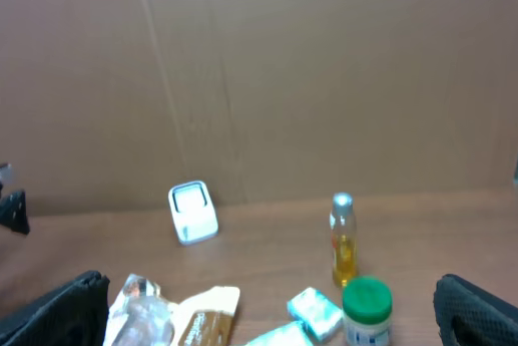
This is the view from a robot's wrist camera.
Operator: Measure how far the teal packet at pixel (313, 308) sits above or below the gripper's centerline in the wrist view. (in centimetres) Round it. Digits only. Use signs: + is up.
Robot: -32
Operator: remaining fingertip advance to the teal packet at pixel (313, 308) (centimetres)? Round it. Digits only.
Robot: 29
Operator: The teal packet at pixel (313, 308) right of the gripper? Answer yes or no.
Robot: yes
